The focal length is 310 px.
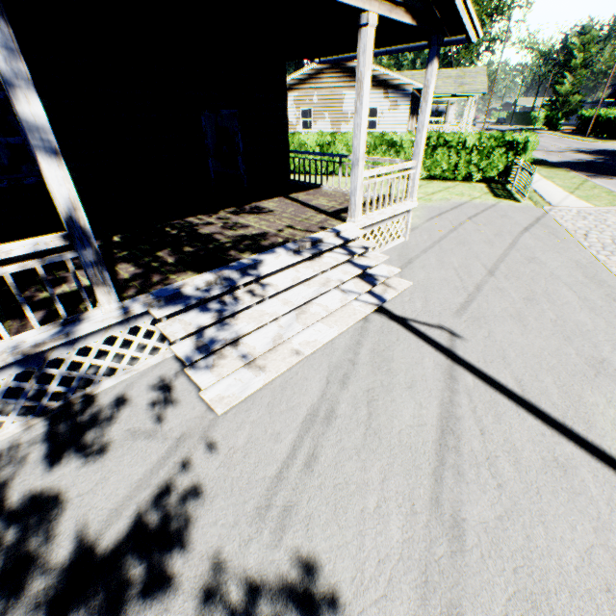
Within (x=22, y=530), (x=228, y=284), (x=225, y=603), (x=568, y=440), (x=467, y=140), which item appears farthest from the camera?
(x=467, y=140)

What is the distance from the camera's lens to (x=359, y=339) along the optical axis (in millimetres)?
5027

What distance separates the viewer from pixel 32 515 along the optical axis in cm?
286

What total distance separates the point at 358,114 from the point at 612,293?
20.2 ft

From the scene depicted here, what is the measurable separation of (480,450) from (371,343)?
2.07 m

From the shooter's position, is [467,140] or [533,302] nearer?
[533,302]

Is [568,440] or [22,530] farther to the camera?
[568,440]

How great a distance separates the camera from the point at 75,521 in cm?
281

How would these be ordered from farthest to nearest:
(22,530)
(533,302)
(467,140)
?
(467,140) > (533,302) > (22,530)

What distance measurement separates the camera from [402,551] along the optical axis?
8.47 ft

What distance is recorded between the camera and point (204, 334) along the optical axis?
421 cm

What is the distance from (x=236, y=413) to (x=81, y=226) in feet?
8.89

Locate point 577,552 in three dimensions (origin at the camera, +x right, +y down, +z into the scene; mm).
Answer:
(2235, 2035, 2559)

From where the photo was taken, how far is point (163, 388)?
13.7 feet

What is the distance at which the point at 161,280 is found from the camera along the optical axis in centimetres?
471

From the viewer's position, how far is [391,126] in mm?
22281

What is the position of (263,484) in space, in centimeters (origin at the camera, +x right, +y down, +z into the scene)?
(-45, 176, 307)

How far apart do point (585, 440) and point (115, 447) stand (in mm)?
5252

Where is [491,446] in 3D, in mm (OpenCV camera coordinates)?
(2017, 1520, 3389)

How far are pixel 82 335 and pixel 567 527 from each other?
5.39m

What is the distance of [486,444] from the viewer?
3408 mm

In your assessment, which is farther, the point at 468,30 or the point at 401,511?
the point at 468,30

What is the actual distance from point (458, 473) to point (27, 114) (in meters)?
5.27
